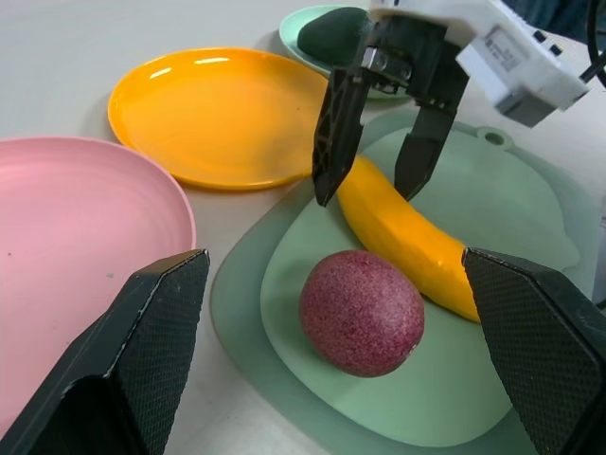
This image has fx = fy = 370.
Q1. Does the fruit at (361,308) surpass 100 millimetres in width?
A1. no

